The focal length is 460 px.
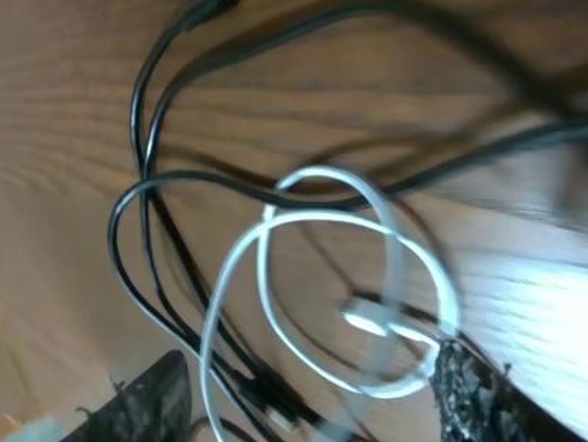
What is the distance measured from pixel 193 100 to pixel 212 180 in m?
0.033

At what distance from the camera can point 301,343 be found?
20.1 centimetres

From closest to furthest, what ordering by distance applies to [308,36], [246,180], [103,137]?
[308,36] < [246,180] < [103,137]

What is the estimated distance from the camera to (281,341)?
0.690ft

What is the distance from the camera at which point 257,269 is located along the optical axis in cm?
20.2

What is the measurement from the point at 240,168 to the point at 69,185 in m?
0.187

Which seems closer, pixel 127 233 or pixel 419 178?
pixel 419 178

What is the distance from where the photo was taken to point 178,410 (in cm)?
8.8

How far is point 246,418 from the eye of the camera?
0.262 meters

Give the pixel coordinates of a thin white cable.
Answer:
(323, 172)

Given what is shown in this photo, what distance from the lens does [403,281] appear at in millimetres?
149

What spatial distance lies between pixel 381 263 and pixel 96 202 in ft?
0.698

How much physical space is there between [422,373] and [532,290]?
0.055 m

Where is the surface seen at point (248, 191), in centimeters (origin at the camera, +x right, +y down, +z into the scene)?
(-1.8, -1.2, 18.4)

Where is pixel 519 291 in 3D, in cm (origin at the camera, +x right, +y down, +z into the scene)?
(6.1, 1.9, 12.3)

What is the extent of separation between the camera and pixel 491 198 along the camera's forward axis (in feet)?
0.389

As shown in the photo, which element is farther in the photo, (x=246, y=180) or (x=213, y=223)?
(x=213, y=223)

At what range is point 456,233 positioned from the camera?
0.424 feet
